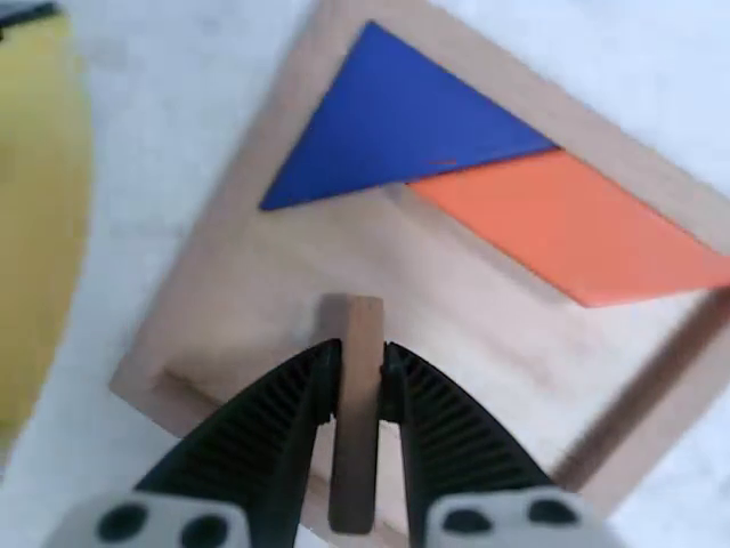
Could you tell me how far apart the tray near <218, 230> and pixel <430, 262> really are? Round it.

5 centimeters

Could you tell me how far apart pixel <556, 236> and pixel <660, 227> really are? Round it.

2 centimeters

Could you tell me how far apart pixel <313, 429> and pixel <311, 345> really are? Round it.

3 centimeters

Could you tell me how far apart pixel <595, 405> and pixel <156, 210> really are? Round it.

12 centimeters

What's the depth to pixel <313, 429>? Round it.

11 centimeters

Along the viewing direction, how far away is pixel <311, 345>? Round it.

13 centimeters

